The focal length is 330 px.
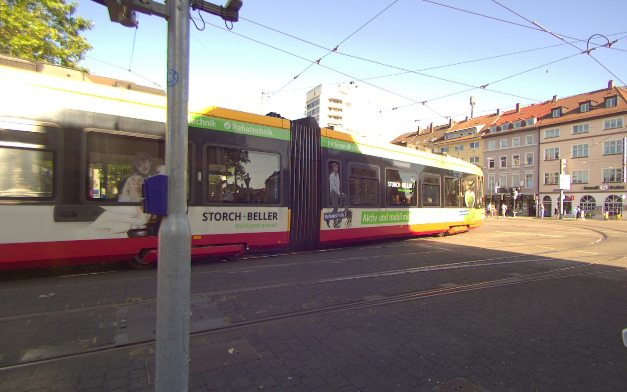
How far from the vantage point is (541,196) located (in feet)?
179

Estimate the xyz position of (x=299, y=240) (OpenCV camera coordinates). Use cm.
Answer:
(-34, 106, 828)

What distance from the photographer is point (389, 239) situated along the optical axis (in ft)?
38.7

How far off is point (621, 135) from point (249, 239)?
58334 mm

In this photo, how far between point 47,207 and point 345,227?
6561 millimetres

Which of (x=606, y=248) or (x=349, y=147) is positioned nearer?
(x=349, y=147)

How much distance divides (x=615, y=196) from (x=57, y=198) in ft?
218

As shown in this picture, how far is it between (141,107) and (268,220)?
11.1 ft

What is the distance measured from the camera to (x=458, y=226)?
1450cm

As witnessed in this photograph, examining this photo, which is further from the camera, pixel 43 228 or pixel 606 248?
pixel 606 248

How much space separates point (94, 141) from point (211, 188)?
86.0 inches

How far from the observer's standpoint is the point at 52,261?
5.49 m

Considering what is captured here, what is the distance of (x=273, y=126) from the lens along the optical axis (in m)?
7.82

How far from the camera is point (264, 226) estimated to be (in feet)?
25.0

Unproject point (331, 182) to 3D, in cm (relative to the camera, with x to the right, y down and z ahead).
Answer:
(48, -36, 891)

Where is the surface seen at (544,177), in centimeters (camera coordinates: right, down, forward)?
(3803, -290, 5360)

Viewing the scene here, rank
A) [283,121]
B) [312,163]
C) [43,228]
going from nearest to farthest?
1. [43,228]
2. [283,121]
3. [312,163]

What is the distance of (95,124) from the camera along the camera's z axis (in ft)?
18.8

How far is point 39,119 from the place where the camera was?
5.30 meters

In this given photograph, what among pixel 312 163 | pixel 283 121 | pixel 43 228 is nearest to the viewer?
pixel 43 228

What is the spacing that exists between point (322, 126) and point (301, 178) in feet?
6.28

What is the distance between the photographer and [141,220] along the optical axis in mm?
6145

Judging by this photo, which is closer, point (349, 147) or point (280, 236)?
point (280, 236)
